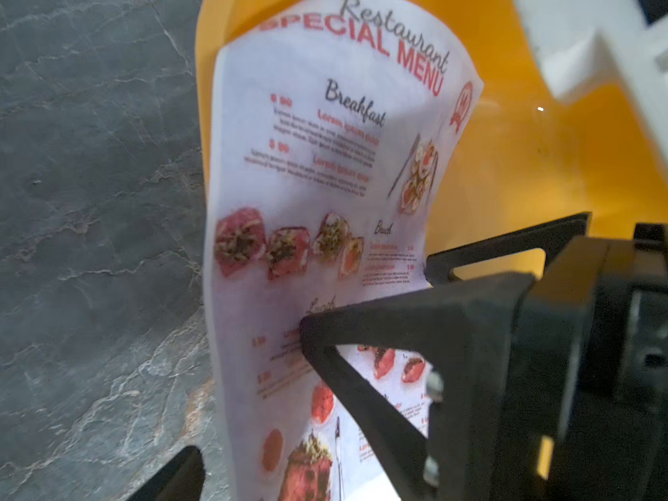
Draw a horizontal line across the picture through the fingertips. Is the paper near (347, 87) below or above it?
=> above
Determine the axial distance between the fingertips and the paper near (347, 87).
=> 2.6 in
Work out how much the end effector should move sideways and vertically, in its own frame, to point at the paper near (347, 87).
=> 0.1 in to the right; 3.7 in up
